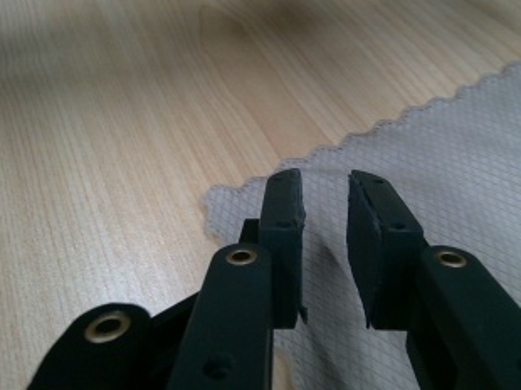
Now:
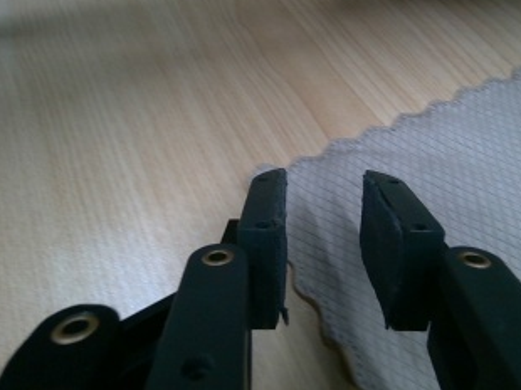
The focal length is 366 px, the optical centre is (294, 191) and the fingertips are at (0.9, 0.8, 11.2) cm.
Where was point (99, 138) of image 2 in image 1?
[67, 163]
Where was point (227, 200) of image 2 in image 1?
[183, 219]
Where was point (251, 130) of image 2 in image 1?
[208, 152]
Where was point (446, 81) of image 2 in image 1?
[394, 101]
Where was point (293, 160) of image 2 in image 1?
[246, 180]
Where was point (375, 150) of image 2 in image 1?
[323, 168]
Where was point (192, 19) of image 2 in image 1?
[158, 47]
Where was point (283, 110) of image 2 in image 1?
[239, 132]
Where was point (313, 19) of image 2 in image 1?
[272, 45]
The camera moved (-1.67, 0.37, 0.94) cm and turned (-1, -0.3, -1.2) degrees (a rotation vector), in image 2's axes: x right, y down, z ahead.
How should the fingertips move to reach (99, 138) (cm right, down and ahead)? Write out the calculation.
Same point in image 1: (67, 163)
Lens distortion: small
Corrected for the turn = (67, 163) rotated by (1, 0.3, 1.2) degrees = (70, 152)
Disparity in x = 70 - 99 = -29 px
Pixels from centre = 70 - 294 = -224 px
Depth = (focal length * move right - pixels from centre * move ahead) / disparity = (366 * (-1.67) - (-224) * 0.94) / (-29) = (-611.22 - (-210.56)) / (-29) = -400.66 / (-29) = 13.8 cm
Right of the camera = (x - centre x) * depth / focal length = (99 - 294) * 13.8 / 366 = -7.4 cm
Down from the camera = (y - centre y) * depth / focal length = (138 - 191) * 13.8 / 366 = -2.0 cm
From the fingertips = (right, down, depth) - fingertips = (-7.4, -2.0, 13.8) - (0.9, 0.8, 11.2) = (-8.3, -2.8, 2.6) cm
If I closed now, would that point be between the fingertips? no
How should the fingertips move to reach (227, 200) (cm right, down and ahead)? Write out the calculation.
Same point in image 1: (183, 219)
Lens distortion: small
Corrected for the turn = (183, 219) rotated by (1, 0.3, 1.2) degrees = (185, 210)
Disparity in x = 185 - 227 = -42 px
Pixels from centre = 185 - 294 = -109 px
Depth = (focal length * move right - pixels from centre * move ahead) / disparity = (366 * (-1.67) - (-109) * 0.94) / (-42) = (-611.22 - (-102.46)) / (-42) = -508.76 / (-42) = 12.1 cm
Right of the camera = (x - centre x) * depth / focal length = (227 - 294) * 12.1 / 366 = -2.2 cm
Down from the camera = (y - centre y) * depth / focal length = (200 - 191) * 12.1 / 366 = 0.3 cm
From the fingertips = (right, down, depth) - fingertips = (-2.2, 0.3, 12.1) - (0.9, 0.8, 11.2) = (-3.1, -0.5, 0.9) cm
If I closed now, would that point be between the fingertips? maybe
